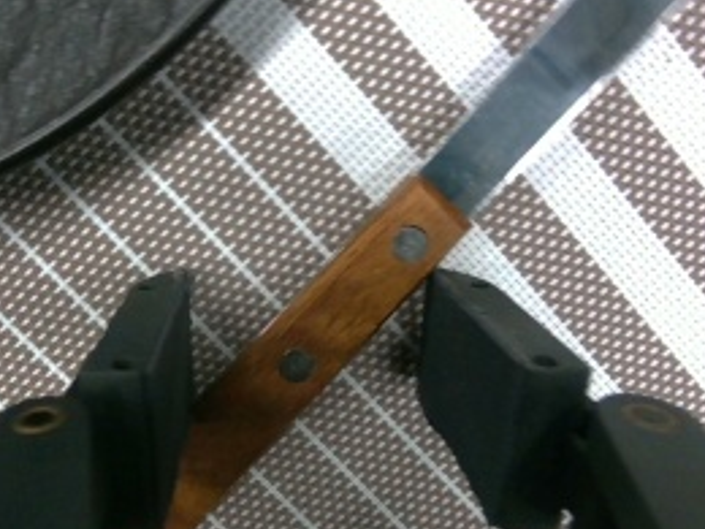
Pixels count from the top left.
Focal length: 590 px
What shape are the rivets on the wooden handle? The rivets are round.
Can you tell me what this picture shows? A metal-bladed utensil with a riveted wooden handle lies on a brown and white woven mat between two black gripper fingers, with part of a dark, round-edged object in the top left corner.
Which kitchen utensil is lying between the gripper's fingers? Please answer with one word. Knife
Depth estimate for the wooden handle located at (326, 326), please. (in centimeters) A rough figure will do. 10 centimeters
